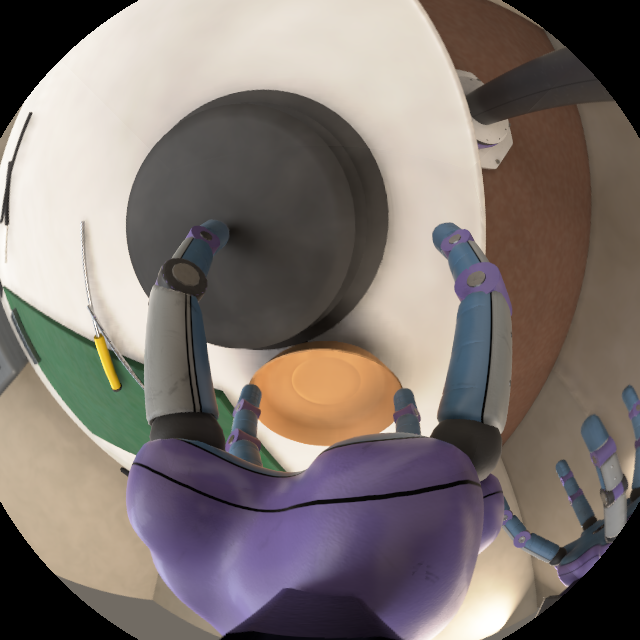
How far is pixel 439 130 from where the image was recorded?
0.430 ft

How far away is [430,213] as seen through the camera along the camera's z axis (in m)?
0.176

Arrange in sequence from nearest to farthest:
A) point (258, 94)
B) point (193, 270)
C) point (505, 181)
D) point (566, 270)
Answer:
point (193, 270), point (258, 94), point (505, 181), point (566, 270)

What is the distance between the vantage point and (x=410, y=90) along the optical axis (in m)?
0.112

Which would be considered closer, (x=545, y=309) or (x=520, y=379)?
(x=545, y=309)

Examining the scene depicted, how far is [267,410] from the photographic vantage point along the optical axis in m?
0.274

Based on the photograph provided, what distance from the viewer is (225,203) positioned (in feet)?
0.435

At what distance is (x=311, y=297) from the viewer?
16.8cm

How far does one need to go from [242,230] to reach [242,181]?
3.6 cm

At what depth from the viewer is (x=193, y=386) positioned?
0.053 meters

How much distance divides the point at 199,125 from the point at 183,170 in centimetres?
3.7

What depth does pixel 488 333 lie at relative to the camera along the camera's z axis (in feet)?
0.180

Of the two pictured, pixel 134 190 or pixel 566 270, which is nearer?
pixel 134 190

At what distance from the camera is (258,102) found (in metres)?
0.110

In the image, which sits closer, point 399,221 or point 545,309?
point 399,221

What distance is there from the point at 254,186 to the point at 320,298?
96 millimetres

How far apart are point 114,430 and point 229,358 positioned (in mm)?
802

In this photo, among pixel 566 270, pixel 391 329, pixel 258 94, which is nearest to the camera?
pixel 258 94

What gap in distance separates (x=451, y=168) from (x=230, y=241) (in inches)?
8.23

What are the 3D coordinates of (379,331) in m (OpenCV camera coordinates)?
(0.067, 0.013, 0.245)

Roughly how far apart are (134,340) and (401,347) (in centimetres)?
41.0

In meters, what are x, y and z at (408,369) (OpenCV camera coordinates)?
(0.117, 0.066, 0.273)

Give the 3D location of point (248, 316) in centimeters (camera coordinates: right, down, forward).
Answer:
(-6.0, -0.3, 17.9)
